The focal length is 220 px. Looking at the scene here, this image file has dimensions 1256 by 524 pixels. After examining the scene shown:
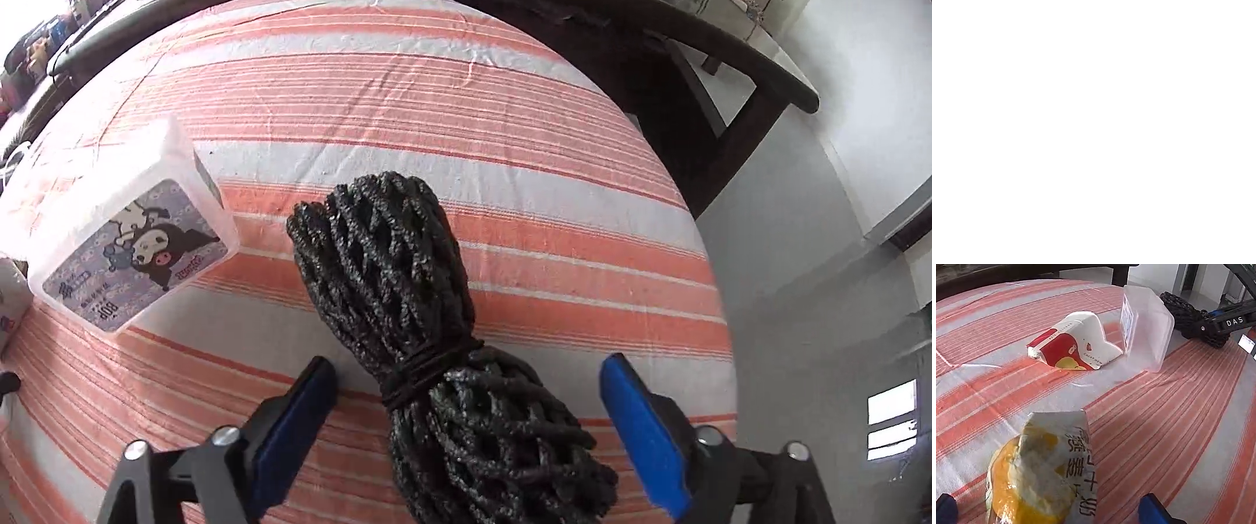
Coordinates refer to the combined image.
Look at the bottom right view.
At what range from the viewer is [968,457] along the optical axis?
0.11 meters

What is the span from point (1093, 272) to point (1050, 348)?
2691 millimetres

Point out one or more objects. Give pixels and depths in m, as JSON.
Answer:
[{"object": "red-and-white carton", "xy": [1078, 346], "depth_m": 0.193}, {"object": "translucent plastic box", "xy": [1148, 329], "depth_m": 0.172}, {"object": "snack wrapper", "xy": [1034, 510], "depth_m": 0.062}]

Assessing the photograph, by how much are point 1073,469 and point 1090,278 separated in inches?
97.43

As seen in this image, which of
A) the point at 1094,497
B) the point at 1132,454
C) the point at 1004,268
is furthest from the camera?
the point at 1004,268

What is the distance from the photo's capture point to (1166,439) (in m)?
0.15

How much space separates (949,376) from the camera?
15.9 cm

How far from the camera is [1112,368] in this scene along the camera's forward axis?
19.8cm

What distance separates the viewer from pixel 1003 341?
20.6 centimetres

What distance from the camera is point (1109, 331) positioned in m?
0.25

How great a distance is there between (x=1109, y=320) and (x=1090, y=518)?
24.8 centimetres

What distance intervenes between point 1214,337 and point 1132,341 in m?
0.18

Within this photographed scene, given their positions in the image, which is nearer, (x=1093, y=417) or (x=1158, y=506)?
(x=1158, y=506)

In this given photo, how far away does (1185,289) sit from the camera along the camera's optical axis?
279.9 centimetres

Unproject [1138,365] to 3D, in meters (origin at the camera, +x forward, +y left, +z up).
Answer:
(0.198, -0.039, 0.026)

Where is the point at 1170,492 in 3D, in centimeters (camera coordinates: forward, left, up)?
(12.0, -4.8, -5.6)

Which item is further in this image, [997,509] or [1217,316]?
[1217,316]

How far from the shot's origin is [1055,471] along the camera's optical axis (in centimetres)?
7.6
